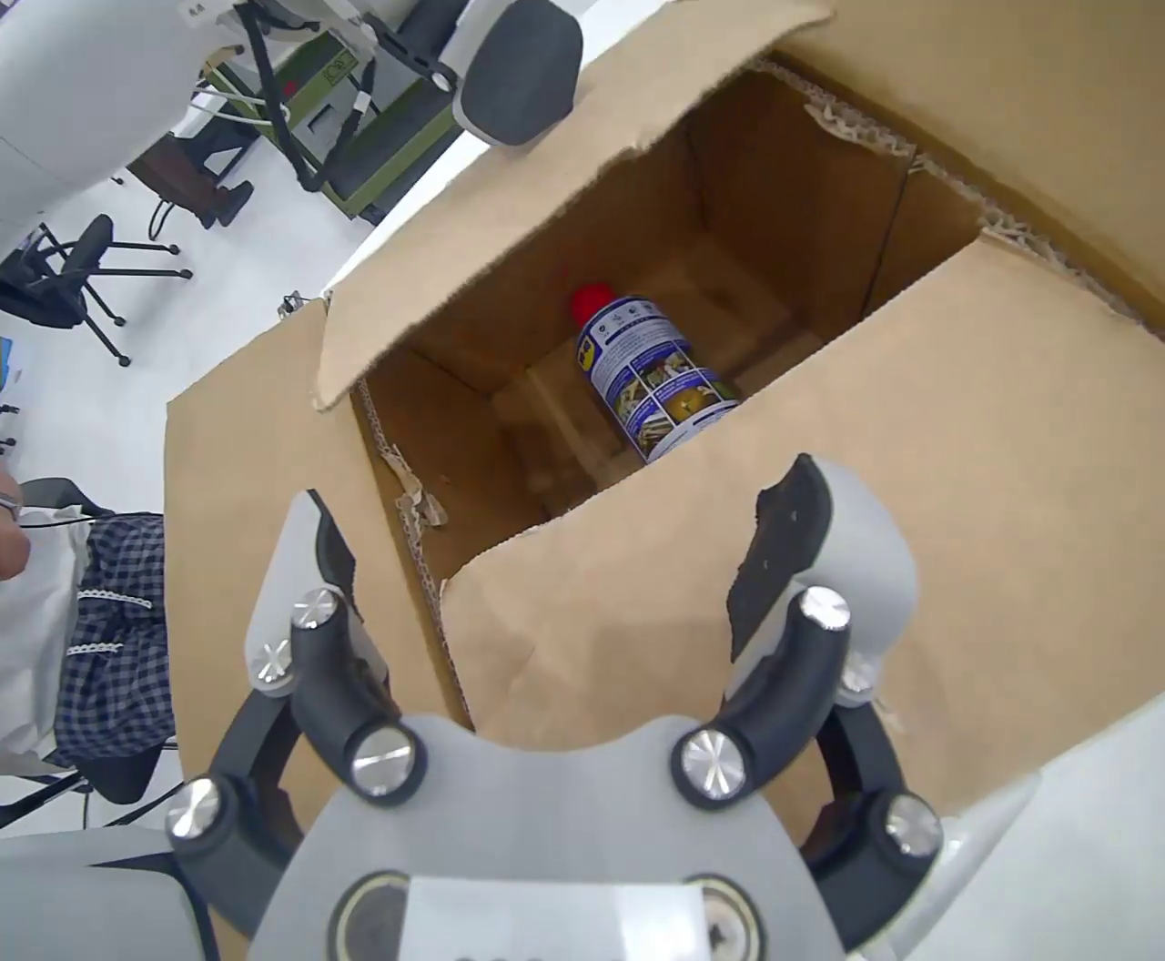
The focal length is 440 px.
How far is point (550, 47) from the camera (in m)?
0.164
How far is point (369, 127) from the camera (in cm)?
154.7
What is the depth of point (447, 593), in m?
0.155
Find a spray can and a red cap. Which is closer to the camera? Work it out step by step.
Spray can: pixel (633, 355), depth ≈ 27.6 cm
Red cap: pixel (588, 298), depth ≈ 31.3 cm
Depths: 27.6 < 31.3
Closer to the camera: spray can
